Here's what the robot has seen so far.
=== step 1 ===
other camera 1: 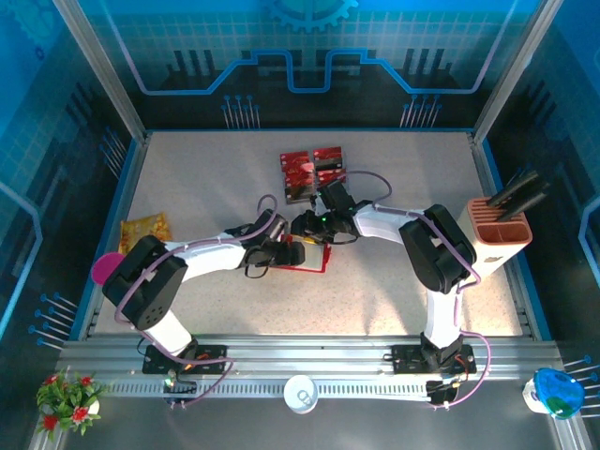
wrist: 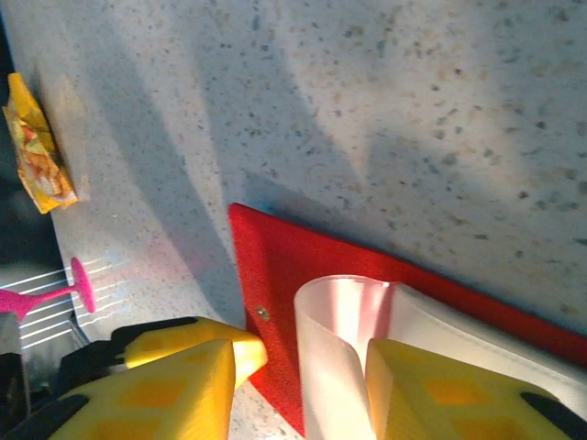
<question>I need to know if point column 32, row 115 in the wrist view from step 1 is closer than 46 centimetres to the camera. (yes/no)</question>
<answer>yes</answer>
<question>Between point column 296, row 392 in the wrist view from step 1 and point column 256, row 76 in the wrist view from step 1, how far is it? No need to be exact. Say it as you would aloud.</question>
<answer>fourteen centimetres</answer>
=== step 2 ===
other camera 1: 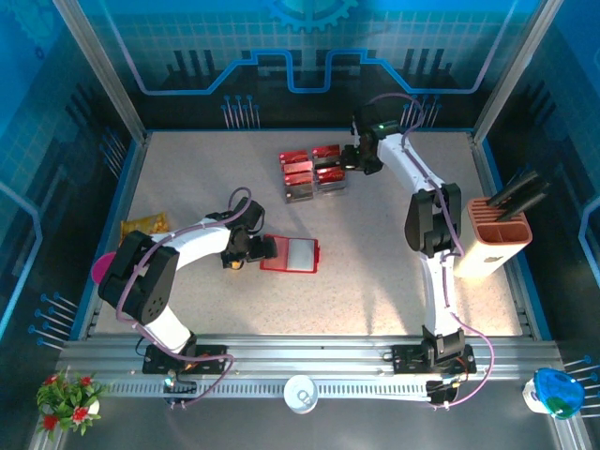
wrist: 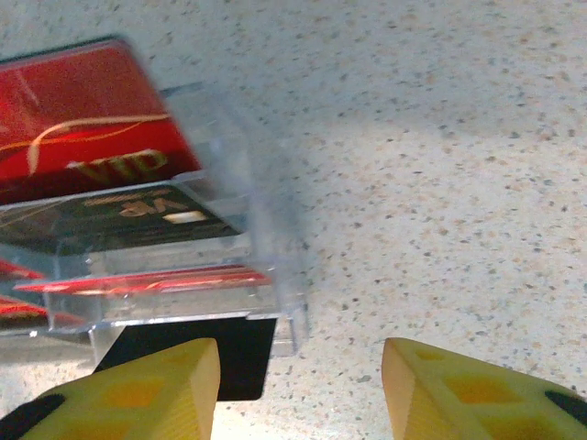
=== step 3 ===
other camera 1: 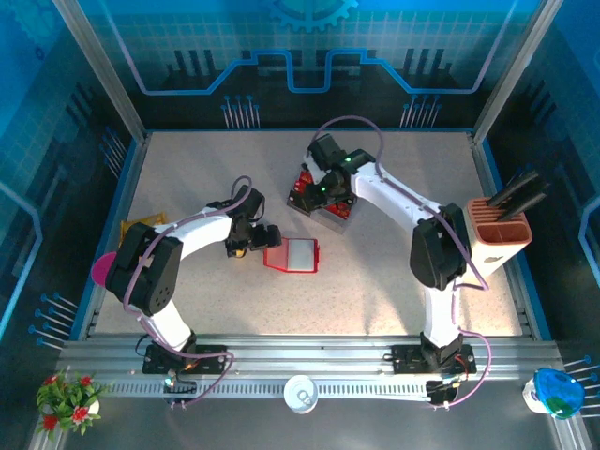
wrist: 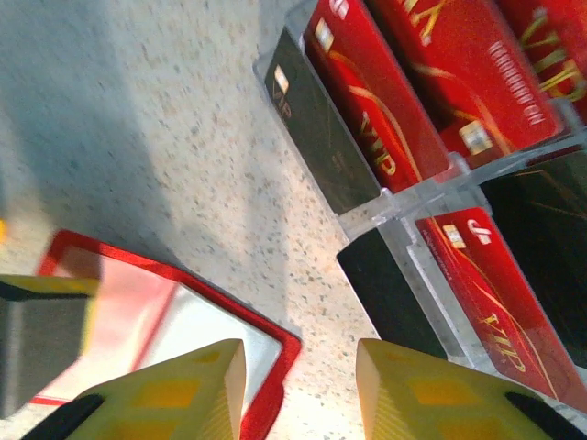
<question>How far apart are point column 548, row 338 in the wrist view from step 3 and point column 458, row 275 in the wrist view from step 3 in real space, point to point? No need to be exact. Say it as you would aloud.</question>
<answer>four centimetres</answer>
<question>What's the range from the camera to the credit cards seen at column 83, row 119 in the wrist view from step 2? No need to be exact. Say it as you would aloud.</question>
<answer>nine centimetres</answer>
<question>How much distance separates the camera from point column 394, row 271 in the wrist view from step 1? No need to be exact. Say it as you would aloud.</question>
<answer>eleven centimetres</answer>
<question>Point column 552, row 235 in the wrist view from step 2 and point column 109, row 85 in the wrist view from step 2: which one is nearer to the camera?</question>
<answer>point column 109, row 85 in the wrist view from step 2</answer>
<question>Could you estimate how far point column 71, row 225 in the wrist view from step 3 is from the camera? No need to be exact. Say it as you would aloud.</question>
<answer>twenty-three centimetres</answer>
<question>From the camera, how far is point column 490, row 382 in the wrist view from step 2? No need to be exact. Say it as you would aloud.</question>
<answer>seven centimetres</answer>
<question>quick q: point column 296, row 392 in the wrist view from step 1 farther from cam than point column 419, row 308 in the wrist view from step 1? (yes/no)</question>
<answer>yes</answer>
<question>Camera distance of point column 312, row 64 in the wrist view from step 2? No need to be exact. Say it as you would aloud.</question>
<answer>eighteen centimetres</answer>
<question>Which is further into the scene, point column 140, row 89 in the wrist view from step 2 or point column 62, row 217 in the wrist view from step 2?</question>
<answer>point column 62, row 217 in the wrist view from step 2</answer>
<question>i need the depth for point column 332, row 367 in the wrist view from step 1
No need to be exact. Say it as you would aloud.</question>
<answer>eleven centimetres</answer>
